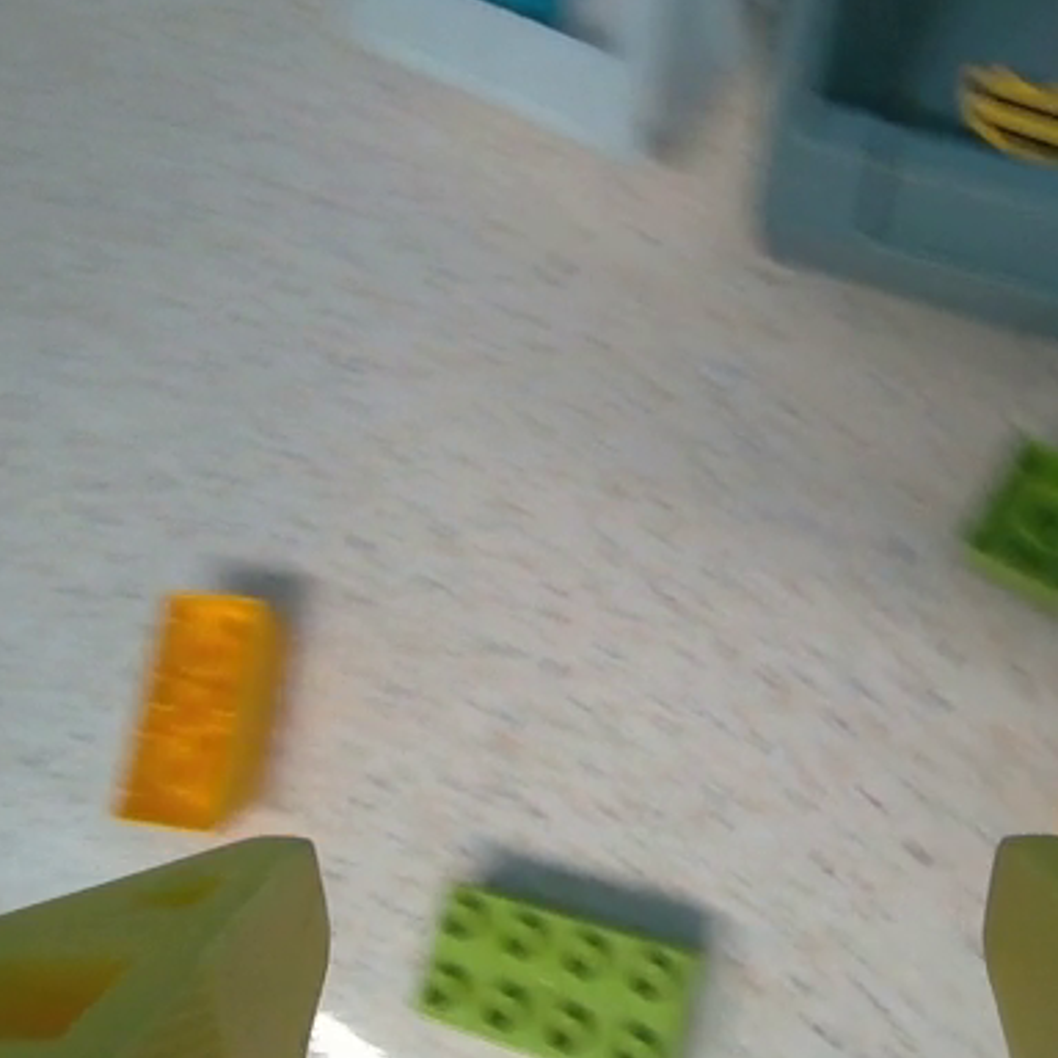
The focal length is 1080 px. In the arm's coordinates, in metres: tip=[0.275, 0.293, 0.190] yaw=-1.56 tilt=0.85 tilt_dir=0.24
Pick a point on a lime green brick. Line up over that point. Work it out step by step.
Lime green brick: at (566, 984)
Spot straight below the gripper: (843, 890)
Offset right in the image ≈ -0.063 m
Offset up in the image ≈ -0.019 m
Image right, in the arm's axes = (cos(yaw), sin(yaw)) = (cos(-1.56), sin(-1.56)) = (0.011, -1.000)
Image up, in the arm's axes = (-sin(yaw), cos(yaw)) = (1.000, 0.011)
Move = offset right × image right + offset up × image up = -0.063 × (0.011, -1.000) + (-0.019) × (1.000, 0.011) = (-0.020, 0.063) m
Goal = tip + move = (0.275, 0.293) + (-0.020, 0.063) = (0.255, 0.356) m
Length of the move = √((-0.020)² + 0.063²) = 0.066 m
Lined up to begin with (within 0.02 m)? 0.066 ≥ 0.02, so no
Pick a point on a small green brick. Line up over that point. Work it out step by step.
Small green brick: at (1053, 522)
Spot straight below the gripper: (843, 890)
Offset right in the image ≈ 0.056 m
Offset up in the image ≈ 0.080 m
Image right, in the arm's axes = (cos(yaw), sin(yaw)) = (cos(-1.56), sin(-1.56)) = (0.011, -1.000)
Image up, in the arm's axes = (-sin(yaw), cos(yaw)) = (1.000, 0.011)
Move = offset right × image right + offset up × image up = 0.056 × (0.011, -1.000) + 0.080 × (1.000, 0.011) = (0.081, -0.055) m
Goal = tip + move = (0.275, 0.293) + (0.081, -0.055) = (0.356, 0.238) m
Length of the move = √(0.081² + (-0.055)²) = 0.098 m
Lined up to begin with (within 0.02 m)? 0.098 ≥ 0.02, so no
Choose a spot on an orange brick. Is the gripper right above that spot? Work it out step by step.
Orange brick: at (199, 706)
Spot straight below the gripper: (843, 890)
Offset right in the image ≈ -0.169 m
Offset up in the image ≈ 0.049 m
Image right, in the arm's axes = (cos(yaw), sin(yaw)) = (cos(-1.56), sin(-1.56)) = (0.011, -1.000)
Image up, in the arm's axes = (-sin(yaw), cos(yaw)) = (1.000, 0.011)
Move = offset right × image right + offset up × image up = -0.169 × (0.011, -1.000) + 0.049 × (1.000, 0.011) = (0.047, 0.170) m
Goal = tip + move = (0.275, 0.293) + (0.047, 0.170) = (0.322, 0.463) m
Length of the move = √(0.047² + 0.170²) = 0.176 m
Lined up (within 0.02 m)? 0.176 ≥ 0.02, so no
